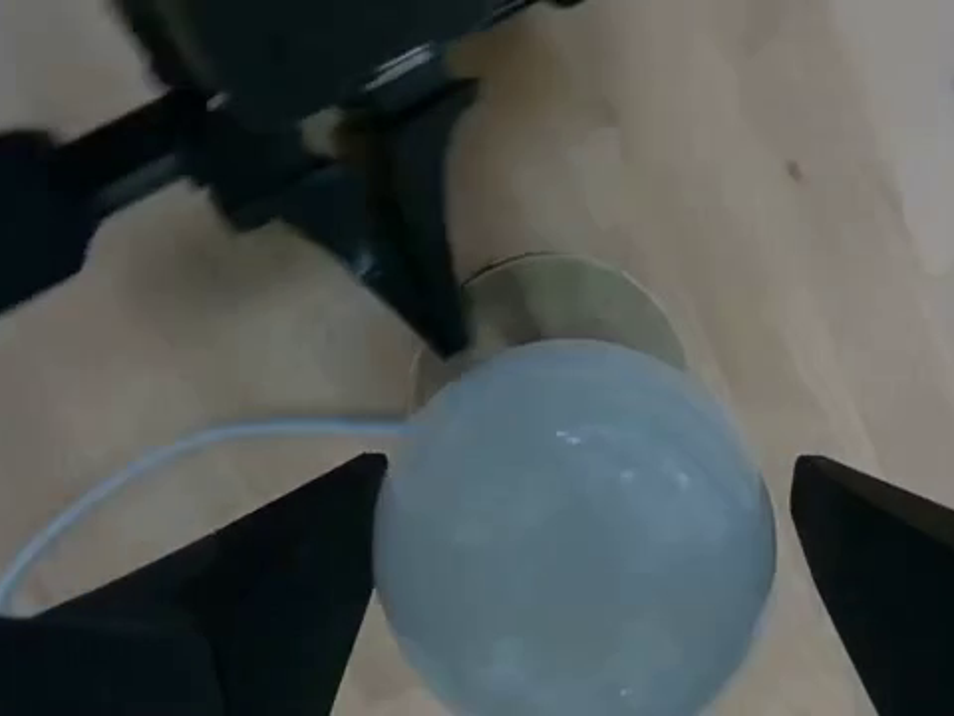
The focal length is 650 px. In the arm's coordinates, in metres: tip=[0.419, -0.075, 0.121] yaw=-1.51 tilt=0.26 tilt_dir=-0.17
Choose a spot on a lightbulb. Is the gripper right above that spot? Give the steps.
Lightbulb: pixel (573, 506)
Going straight down, the gripper lands at: (593, 471)
Offset right in the picture ≈ -0.006 m
Offset up in the picture ≈ 0.000 m
Picture right, in the arm's axes = (cos(yaw), sin(yaw)) = (cos(-1.51), sin(-1.51)) = (0.061, -0.998)
Picture up, in the arm's axes = (-sin(yaw), cos(yaw)) = (0.998, 0.061)
Move = offset right × picture right + offset up × picture up = -0.006 × (0.061, -0.998) + 0.000 × (0.998, 0.061) = (0.000, 0.006) m
Target = tip + move = (0.419, -0.075) + (0.000, 0.006) = (0.419, -0.069) m
Distance to move = √(0.000² + 0.006²) = 0.006 m
Lined up (within 0.02 m)? 0.006 < 0.02, so yes
